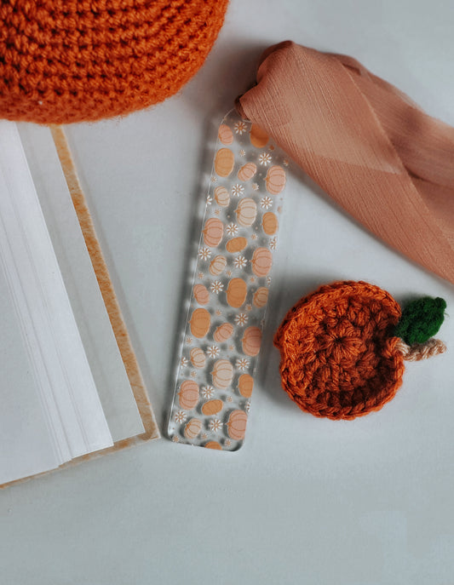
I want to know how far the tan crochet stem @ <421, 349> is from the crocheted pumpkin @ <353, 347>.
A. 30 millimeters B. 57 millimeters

A

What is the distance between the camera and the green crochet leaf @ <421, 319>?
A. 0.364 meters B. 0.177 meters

A

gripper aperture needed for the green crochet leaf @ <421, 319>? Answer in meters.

0.018 meters

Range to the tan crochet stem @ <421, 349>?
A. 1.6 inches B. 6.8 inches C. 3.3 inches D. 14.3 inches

D

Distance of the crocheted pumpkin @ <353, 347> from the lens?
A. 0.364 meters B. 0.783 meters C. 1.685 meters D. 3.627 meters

A

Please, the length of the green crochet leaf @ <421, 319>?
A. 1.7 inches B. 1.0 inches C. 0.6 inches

B

